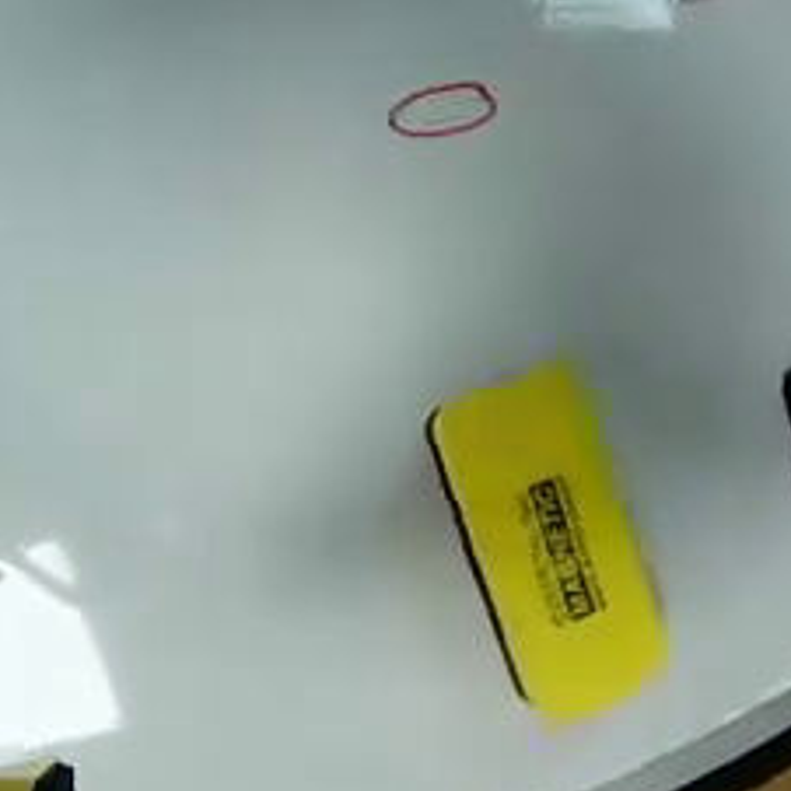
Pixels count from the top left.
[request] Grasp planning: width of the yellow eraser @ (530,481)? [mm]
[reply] around 52 millimetres
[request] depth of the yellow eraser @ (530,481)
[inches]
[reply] around 8.9 inches
